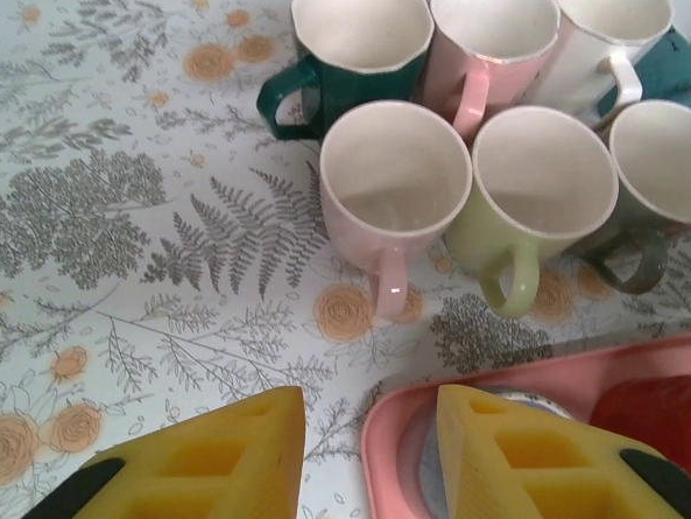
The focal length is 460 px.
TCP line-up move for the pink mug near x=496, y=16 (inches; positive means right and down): +3.4, -2.9
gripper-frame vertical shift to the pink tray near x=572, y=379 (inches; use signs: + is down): +5.7
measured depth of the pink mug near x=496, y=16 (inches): 12.0
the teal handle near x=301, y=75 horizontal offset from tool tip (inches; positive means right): -1.5
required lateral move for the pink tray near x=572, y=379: right
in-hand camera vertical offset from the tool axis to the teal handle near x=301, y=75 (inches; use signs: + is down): -1.7
